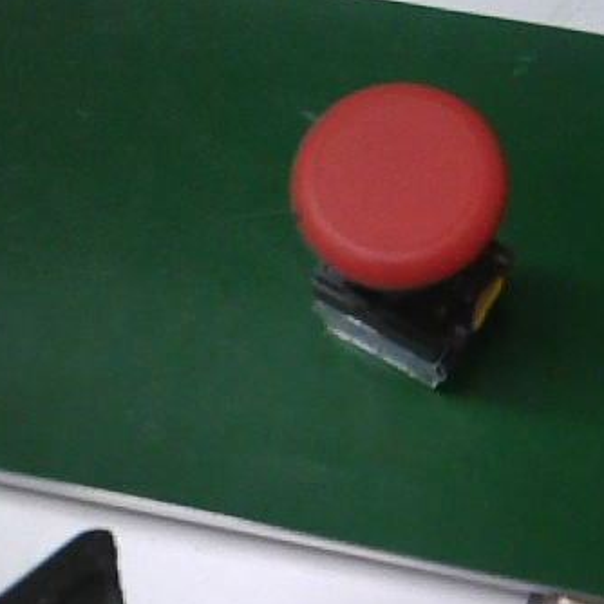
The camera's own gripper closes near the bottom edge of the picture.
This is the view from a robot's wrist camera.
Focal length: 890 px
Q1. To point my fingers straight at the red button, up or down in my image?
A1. Direction: up.

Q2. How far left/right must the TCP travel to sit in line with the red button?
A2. About 0.2 in to the left, I think.

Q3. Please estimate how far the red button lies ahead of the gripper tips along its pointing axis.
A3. Approx. 2.3 in.

